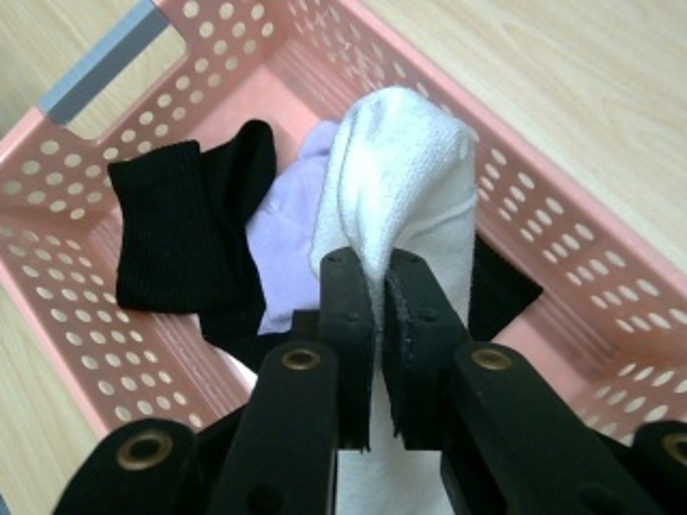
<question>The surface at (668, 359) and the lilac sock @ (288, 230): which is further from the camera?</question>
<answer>lilac sock @ (288, 230)</answer>
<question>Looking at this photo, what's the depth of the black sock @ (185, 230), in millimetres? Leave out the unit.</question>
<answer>253</answer>
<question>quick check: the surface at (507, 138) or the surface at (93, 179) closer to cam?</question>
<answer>surface at (507, 138)</answer>
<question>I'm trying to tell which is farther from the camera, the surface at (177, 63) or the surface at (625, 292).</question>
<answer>surface at (177, 63)</answer>
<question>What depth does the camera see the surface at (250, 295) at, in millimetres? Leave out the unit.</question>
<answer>265</answer>
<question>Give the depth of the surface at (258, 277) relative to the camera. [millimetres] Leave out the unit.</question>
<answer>265</answer>
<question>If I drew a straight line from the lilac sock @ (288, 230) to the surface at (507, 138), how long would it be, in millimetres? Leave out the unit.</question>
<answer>126</answer>
